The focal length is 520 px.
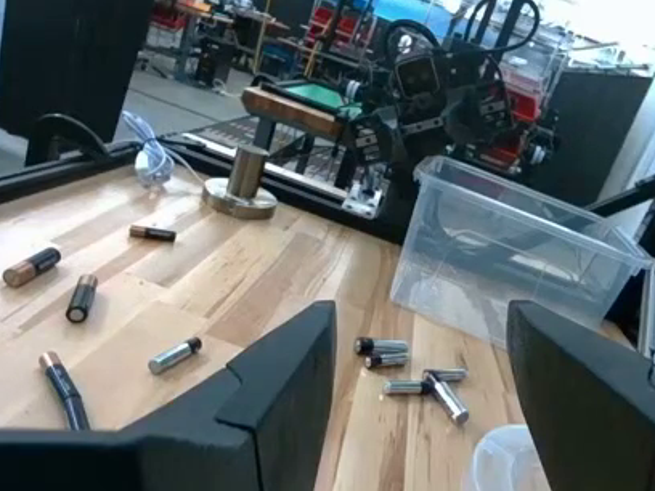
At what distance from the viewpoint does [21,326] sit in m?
0.372

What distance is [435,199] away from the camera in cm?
53.1

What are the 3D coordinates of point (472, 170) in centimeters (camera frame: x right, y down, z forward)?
(20.2, -10.3, 70.2)

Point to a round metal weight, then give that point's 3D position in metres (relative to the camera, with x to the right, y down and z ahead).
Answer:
(246,183), at (-0.103, -0.080, 0.688)

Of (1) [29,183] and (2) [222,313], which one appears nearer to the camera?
(2) [222,313]

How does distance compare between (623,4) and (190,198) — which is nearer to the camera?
(190,198)

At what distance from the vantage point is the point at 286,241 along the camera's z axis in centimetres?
64.7

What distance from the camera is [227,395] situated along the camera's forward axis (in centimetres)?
6.6

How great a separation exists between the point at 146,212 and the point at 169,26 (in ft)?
16.448

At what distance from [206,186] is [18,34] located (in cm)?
234.9

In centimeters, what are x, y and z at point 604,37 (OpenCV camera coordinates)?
(228.0, -171.6, 401.6)

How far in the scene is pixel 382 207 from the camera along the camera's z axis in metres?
0.774

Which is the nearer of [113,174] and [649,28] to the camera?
[113,174]

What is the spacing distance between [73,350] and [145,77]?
520.1 centimetres

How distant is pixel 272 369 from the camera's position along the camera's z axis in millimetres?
73

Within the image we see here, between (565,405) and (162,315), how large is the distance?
39.1 centimetres

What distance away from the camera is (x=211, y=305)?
1.528ft

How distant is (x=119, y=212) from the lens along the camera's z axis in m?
0.581
